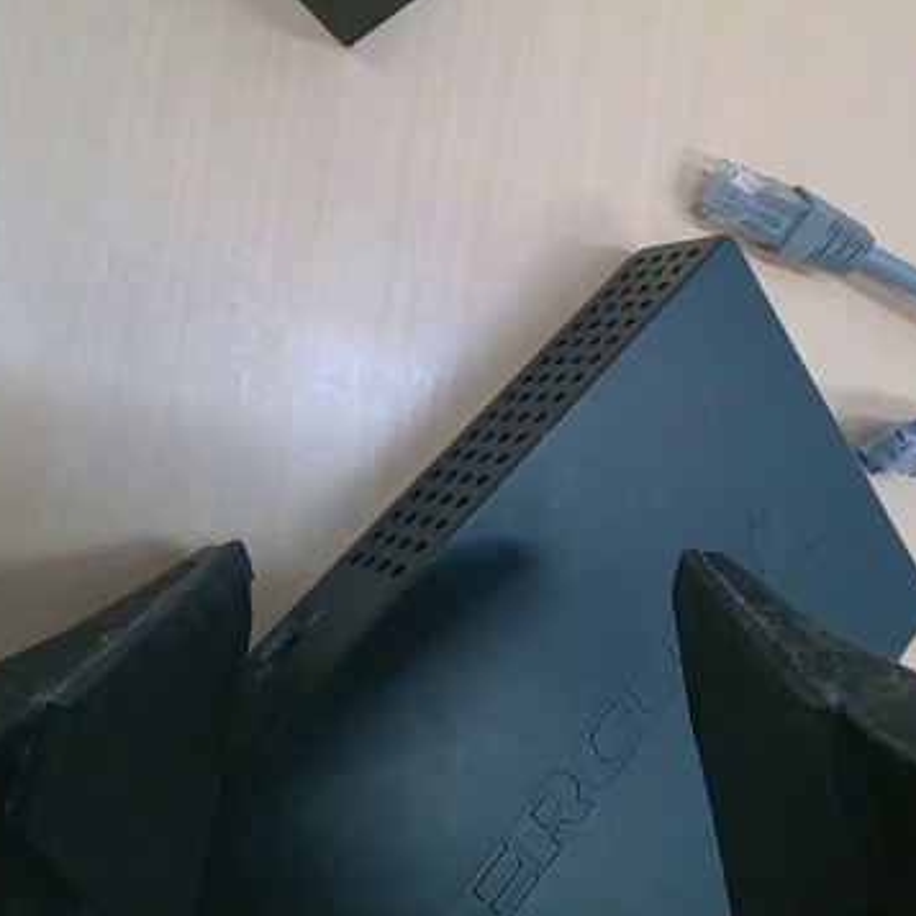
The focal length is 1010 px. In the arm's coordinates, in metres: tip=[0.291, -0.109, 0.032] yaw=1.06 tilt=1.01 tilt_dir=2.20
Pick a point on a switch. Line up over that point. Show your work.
Switch: at (576, 601)
Where the gripper would land: (458, 568)
Offset right in the image ≈ 0.022 m
Offset up in the image ≈ -0.007 m
Image right, in the arm's axes = (cos(yaw), sin(yaw)) = (cos(1.06), sin(1.06)) = (0.489, 0.872)
Image up, in the arm's axes = (-sin(yaw), cos(yaw)) = (-0.872, 0.489)
Move = offset right × image right + offset up × image up = 0.022 × (0.489, 0.872) + (-0.007) × (-0.872, 0.489) = (0.017, 0.016) m
Goal = tip + move = (0.291, -0.109) + (0.017, 0.016) = (0.308, -0.093) m
Length of the move = √(0.017² + 0.016²) = 0.023 m
Lined up already (within 0.02 m)? 0.023 ≥ 0.02, so no
